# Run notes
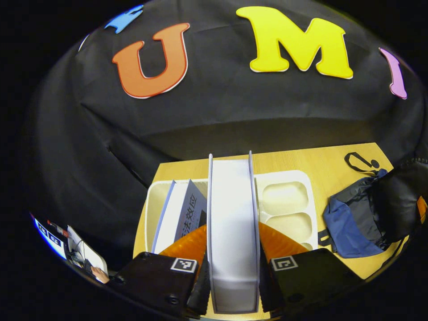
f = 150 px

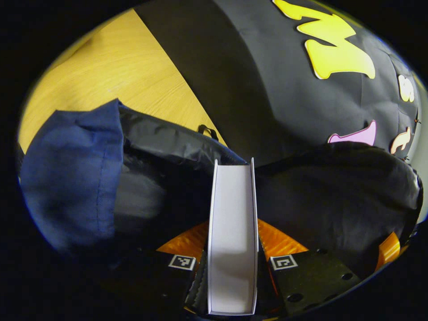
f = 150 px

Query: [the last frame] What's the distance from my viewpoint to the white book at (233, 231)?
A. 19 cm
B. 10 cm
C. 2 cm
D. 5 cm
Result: B
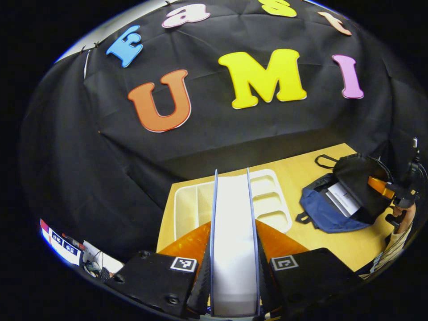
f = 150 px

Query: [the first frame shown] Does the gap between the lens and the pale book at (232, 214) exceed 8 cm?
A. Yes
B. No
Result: A
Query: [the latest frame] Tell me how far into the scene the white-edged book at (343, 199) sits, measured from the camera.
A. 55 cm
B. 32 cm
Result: B
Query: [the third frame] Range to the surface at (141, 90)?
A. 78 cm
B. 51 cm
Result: B
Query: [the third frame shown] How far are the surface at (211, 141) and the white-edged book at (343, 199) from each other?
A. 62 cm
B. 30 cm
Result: A
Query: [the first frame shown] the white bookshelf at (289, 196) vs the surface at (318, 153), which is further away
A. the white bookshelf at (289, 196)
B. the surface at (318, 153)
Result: B
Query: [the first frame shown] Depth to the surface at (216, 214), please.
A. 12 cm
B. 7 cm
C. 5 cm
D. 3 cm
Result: A
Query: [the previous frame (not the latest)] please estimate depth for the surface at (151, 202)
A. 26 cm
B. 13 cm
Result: B
